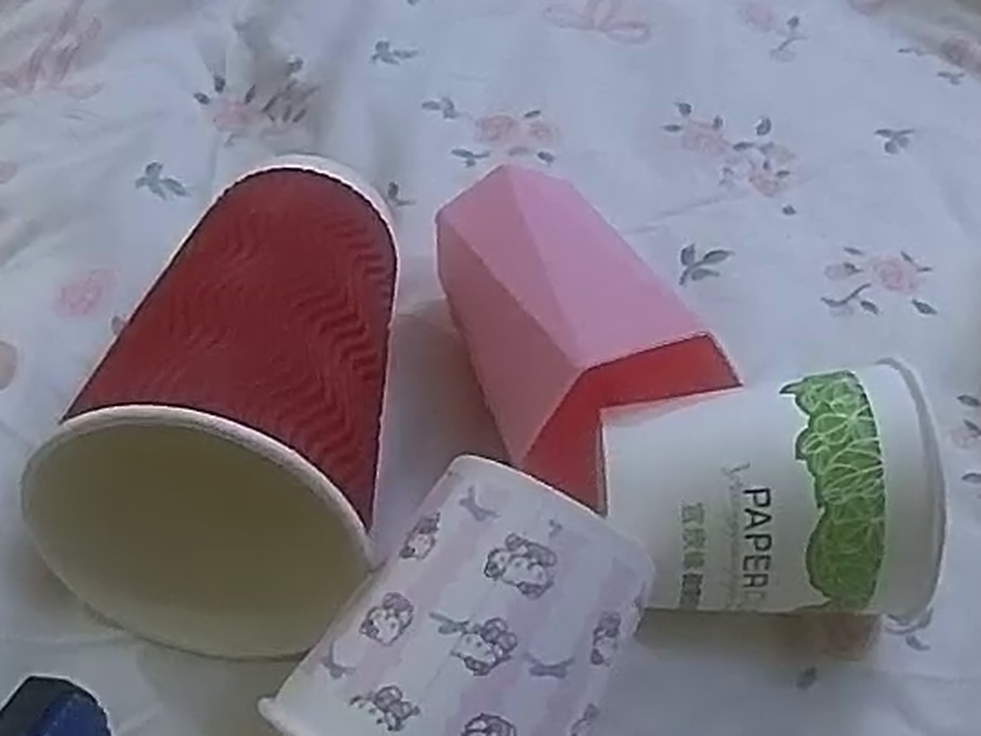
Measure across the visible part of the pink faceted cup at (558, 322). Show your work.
True size ≈ 5.8 cm
Edge pixels: (478, 390), (638, 255)
Apparent size = √((638 - 478)² + (390 - 255)²) = 209 px
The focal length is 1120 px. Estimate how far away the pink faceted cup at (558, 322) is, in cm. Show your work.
Depth = focal length × true size / apparent size = 1120 × 5.8 / 209 = 31.1 cm
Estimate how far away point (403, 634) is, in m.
0.219
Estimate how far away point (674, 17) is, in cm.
49.9
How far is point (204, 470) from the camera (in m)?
0.236
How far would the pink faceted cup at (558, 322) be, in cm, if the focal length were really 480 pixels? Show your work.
Depth = focal length × true size / apparent size = 480 × 5.8 / 209 = 13.3 cm
